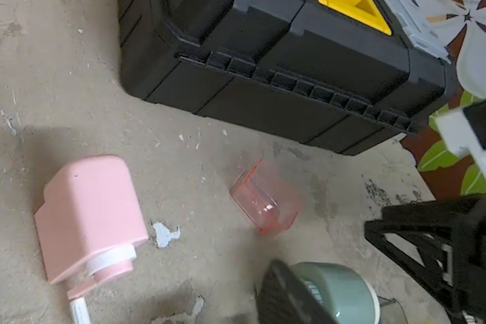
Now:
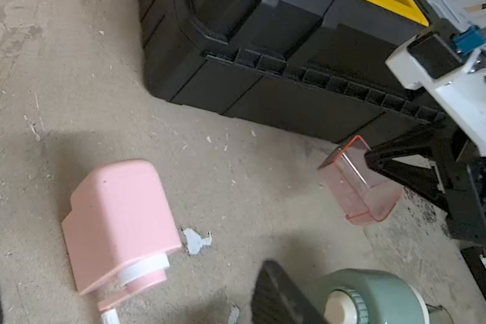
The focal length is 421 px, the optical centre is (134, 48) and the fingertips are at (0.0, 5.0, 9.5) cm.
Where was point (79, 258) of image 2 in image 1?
[50, 249]
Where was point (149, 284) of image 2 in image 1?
[116, 273]
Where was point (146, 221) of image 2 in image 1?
[115, 215]
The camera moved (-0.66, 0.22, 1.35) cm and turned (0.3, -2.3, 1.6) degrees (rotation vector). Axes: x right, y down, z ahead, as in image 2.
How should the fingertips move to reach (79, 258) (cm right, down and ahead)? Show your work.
In image 1: (50, 249)
Lens distortion: small
Without the rotation = (50, 249) rotated by (-0.3, 2.3, -1.6) degrees = (73, 252)
Parallax in x = 73 - 79 = -6 px, too small to triangulate
Depth by eye ~ 30.1 cm
Right of the camera ~ -3.9 cm
Down from the camera ~ 14.1 cm
From the fingertips = (right, down, depth) - fingertips = (-3.9, 14.1, 30.1) - (0.0, 5.0, 9.5) = (-3.9, 9.1, 20.6) cm
Between the fingers? no
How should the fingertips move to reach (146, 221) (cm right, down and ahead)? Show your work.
In image 1: (115, 215)
Lens distortion: small
Without the rotation = (115, 215) rotated by (-0.3, 2.3, -1.6) degrees = (137, 218)
Parallax in x = 137 - 146 = -9 px, too small to triangulate
Depth by eye ~ 27.9 cm
Right of the camera ~ 0.8 cm
Down from the camera ~ 10.8 cm
From the fingertips = (right, down, depth) - fingertips = (0.8, 10.8, 27.9) - (0.0, 5.0, 9.5) = (0.8, 5.8, 18.4) cm
Between the fingers? no
